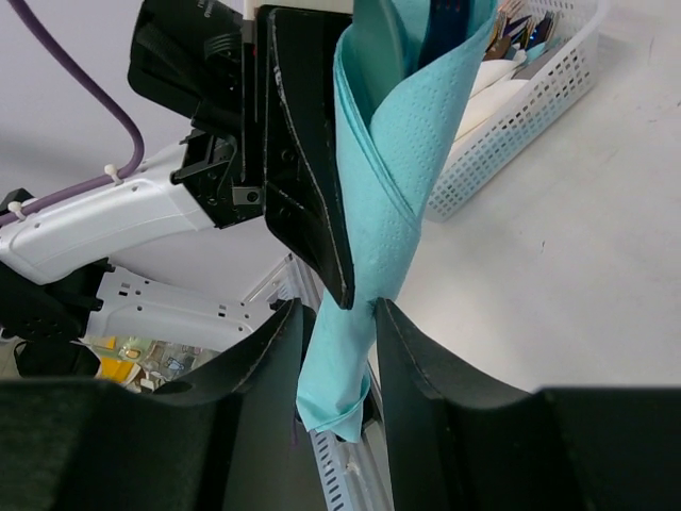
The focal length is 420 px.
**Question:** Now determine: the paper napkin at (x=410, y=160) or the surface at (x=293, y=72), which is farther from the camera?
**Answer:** surface at (x=293, y=72)

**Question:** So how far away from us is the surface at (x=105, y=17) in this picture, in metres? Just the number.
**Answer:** 0.505

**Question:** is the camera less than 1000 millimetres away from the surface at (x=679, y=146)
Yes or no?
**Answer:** Yes.

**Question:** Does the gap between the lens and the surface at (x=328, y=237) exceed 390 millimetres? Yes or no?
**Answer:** No.

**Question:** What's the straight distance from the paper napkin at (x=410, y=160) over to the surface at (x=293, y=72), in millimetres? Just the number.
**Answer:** 70

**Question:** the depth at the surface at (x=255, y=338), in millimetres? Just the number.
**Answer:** 104

